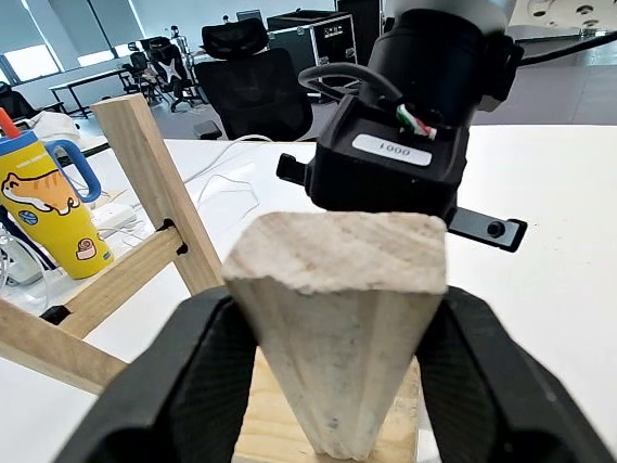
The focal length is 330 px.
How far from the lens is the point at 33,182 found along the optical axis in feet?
1.52

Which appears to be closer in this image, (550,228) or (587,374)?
(587,374)

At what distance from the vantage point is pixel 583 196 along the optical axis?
0.42m

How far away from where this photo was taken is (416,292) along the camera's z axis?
0.198ft

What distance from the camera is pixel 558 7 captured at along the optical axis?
0.559ft

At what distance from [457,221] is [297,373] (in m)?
0.10

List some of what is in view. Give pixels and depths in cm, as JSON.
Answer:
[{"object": "shorter leg", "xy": [339, 296], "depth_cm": 6.4}, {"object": "yellow cup", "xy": [41, 198], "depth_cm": 47.3}]

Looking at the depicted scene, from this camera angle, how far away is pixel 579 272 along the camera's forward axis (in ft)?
1.04

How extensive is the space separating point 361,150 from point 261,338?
8.1cm

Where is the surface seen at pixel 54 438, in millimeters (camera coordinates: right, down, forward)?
(-232, 189, 296)

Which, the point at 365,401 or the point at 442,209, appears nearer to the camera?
the point at 365,401

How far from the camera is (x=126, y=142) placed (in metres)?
0.23

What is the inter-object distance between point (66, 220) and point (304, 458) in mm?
484

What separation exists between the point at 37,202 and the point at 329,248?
1.790ft

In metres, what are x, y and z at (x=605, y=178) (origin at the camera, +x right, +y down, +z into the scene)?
(0.414, -0.074, 0.442)

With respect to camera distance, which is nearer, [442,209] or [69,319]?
[442,209]

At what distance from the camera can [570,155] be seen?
0.52m

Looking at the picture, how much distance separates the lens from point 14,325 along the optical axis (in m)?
0.15
